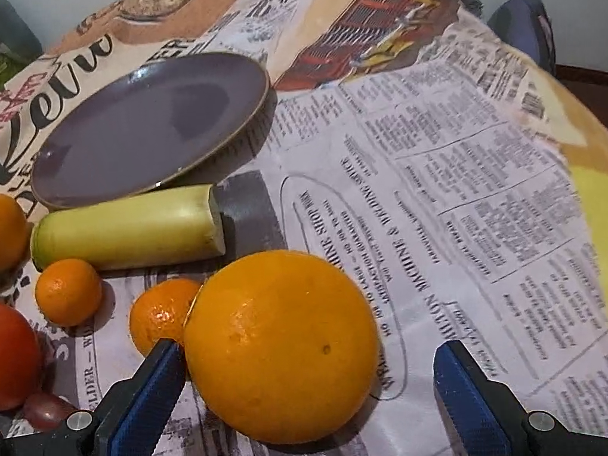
how far away is the dark purple plate from the camera in this shot
Answer in a sentence.
From the viewpoint of this photo, the dark purple plate is 25.4 cm away.

Could you tell me the width of the big orange? Answer in a sentence.
To grasp the big orange, the gripper must open about 5.7 cm.

Please tell me the depth of the big orange as seen from the camera. Answer in a sentence.
The big orange sits 9.3 cm from the camera.

